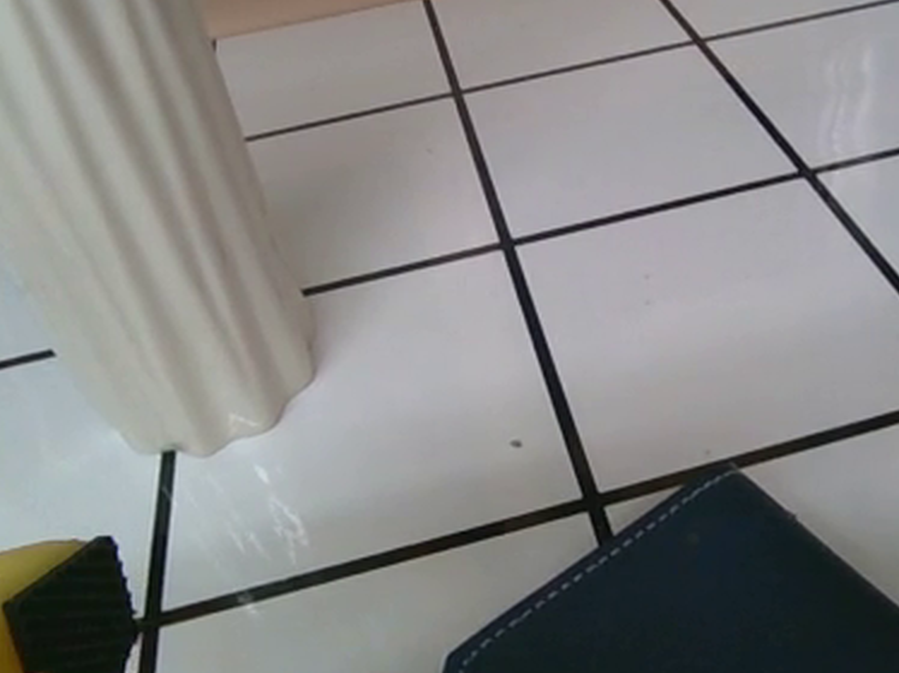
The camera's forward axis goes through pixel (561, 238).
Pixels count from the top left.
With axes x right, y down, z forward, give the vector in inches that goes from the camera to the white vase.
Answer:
[-3.7, -1.1, 6.9]
